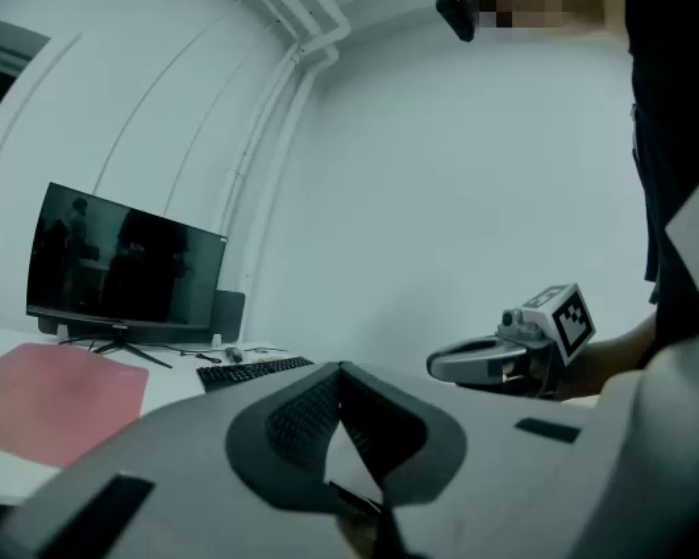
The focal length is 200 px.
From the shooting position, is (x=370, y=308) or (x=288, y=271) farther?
(x=288, y=271)

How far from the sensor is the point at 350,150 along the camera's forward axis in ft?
3.418

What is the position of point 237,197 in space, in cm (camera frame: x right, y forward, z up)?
(-55.0, 84.4, 40.2)

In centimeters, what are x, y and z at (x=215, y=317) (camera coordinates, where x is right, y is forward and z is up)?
(-57.4, 74.3, -17.2)

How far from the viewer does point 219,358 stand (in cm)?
65.7

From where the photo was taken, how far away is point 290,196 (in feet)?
3.703

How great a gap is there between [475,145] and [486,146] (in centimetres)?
4.9

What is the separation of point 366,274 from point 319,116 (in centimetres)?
131.1

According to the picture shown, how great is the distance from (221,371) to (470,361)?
671mm

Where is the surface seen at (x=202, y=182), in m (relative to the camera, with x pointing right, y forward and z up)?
(-0.673, 0.709, 0.444)

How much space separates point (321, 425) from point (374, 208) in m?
0.941

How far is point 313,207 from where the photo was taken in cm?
109.6

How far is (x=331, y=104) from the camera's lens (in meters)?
1.208

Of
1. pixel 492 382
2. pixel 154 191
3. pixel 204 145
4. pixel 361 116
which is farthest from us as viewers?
pixel 361 116

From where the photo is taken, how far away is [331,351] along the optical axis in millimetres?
909

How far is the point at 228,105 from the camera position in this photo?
70.3cm

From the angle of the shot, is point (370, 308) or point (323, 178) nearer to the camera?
point (370, 308)

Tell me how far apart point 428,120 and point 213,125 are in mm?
1108

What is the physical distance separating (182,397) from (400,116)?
5.096 feet

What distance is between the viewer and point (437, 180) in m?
0.801

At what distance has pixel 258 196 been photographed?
950mm

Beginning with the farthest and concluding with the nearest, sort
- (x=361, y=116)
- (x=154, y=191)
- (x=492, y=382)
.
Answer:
1. (x=361, y=116)
2. (x=154, y=191)
3. (x=492, y=382)

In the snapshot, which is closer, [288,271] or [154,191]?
[154,191]
